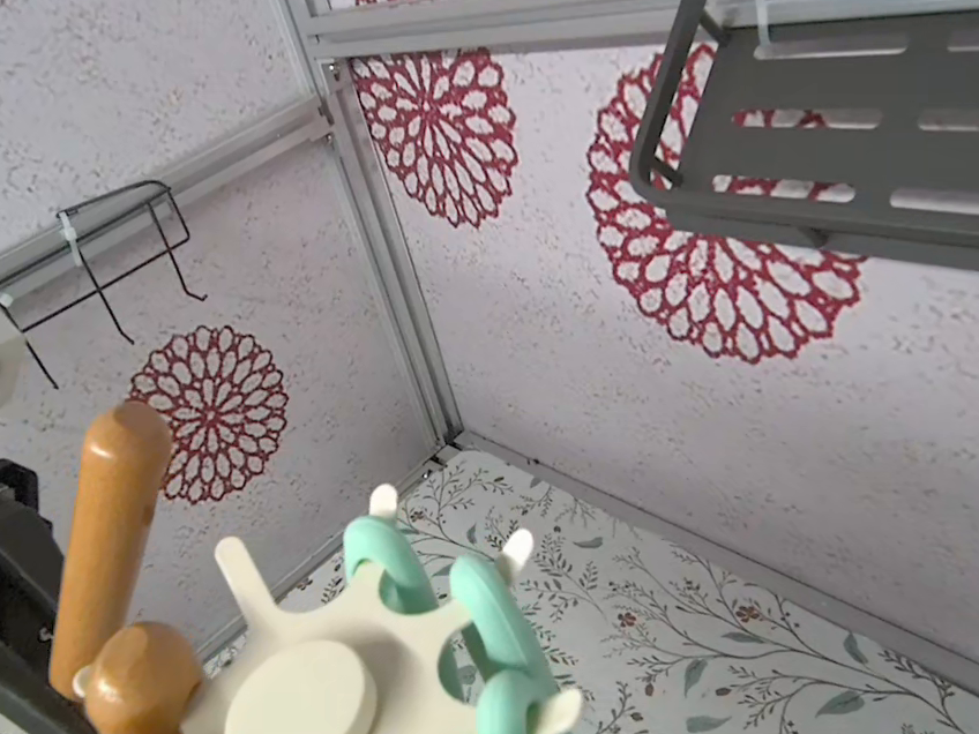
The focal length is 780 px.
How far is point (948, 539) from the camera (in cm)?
52.6
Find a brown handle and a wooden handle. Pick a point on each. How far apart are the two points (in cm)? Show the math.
Brown handle: at (143, 676), depth ≈ 15.1 cm
Wooden handle: at (128, 441), depth ≈ 17.6 cm
Offset in the image plane ≈ 4.5 cm
Depth offset = 17.6 − 15.1 = 2.5 cm
Distance = √(offset in the image plane² + depth offset²) = √(4.5² + 2.5²) = 5.1 cm
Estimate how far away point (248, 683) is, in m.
0.151
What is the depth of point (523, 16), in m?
0.512
